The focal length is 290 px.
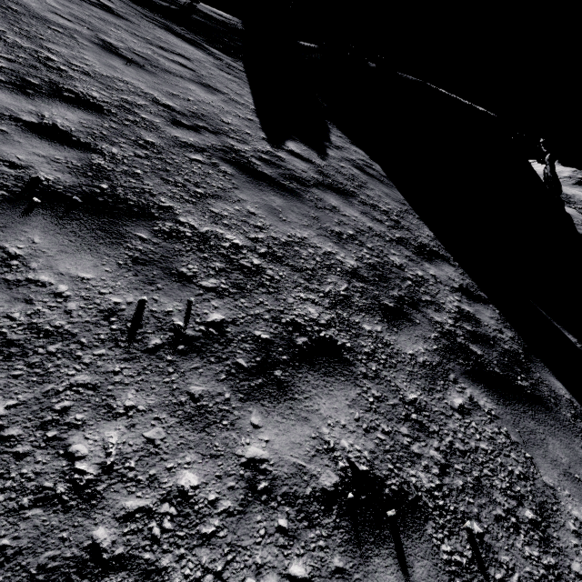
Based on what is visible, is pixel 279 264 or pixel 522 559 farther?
pixel 279 264

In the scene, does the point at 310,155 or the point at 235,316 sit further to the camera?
the point at 310,155

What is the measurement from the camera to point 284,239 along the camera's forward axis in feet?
11.2

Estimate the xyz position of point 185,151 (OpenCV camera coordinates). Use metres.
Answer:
(-1.41, -1.87, 3.89)

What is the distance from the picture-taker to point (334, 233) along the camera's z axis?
412 centimetres

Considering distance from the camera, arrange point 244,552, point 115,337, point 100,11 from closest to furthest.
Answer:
1. point 244,552
2. point 115,337
3. point 100,11

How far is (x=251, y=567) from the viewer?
129cm

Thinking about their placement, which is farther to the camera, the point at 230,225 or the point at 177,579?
the point at 230,225

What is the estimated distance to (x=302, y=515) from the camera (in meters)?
1.52

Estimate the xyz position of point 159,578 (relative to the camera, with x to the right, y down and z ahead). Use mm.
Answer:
(-520, 1140, 1152)

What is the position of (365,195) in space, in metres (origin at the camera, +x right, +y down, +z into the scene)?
(1.55, -2.01, 6.09)

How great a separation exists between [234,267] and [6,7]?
6.34 metres

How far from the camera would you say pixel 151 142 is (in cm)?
365

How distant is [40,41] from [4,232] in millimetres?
4585

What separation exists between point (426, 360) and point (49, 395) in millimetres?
2995

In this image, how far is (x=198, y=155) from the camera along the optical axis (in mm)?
3984

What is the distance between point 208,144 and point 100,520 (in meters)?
4.52

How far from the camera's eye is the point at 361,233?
4.57 metres

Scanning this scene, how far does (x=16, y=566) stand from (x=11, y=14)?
24.2ft

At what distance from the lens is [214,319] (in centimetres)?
216

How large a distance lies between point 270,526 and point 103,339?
1355mm

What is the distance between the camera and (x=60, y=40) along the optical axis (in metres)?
4.79

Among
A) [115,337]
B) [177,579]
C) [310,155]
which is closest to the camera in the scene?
[177,579]
